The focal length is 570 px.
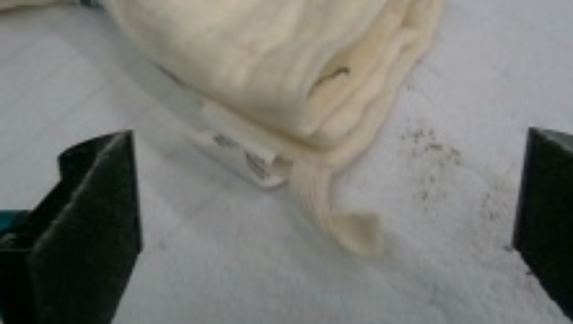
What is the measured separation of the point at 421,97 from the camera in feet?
0.541

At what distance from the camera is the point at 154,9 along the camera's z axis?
16.7cm

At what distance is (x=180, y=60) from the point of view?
0.531 ft

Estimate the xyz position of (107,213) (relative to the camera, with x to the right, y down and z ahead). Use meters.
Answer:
(-0.028, 0.008, 0.088)

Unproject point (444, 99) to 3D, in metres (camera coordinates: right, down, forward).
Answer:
(0.046, -0.018, 0.164)

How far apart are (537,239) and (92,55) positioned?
153 mm

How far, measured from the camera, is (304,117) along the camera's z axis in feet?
0.478

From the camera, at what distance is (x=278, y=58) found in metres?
0.149

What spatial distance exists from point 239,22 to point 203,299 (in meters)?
0.077

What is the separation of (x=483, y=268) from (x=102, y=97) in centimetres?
12.4

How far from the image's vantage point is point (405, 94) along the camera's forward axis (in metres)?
0.166

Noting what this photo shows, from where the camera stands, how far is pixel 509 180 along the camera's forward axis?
0.148m

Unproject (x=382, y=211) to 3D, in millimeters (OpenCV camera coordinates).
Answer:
(25, 13, 148)

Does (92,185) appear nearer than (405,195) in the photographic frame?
Yes

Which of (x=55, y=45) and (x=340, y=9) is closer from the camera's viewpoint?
(x=340, y=9)

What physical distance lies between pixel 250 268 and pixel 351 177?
0.120ft

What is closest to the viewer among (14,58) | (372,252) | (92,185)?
(92,185)

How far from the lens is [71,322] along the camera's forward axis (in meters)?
0.075

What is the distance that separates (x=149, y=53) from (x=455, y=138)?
9.5 centimetres

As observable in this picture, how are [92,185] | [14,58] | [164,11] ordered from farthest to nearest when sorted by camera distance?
[14,58]
[164,11]
[92,185]

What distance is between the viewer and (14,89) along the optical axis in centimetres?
18.7

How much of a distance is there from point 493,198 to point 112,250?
99 mm

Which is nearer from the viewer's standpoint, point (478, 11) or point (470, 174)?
point (470, 174)
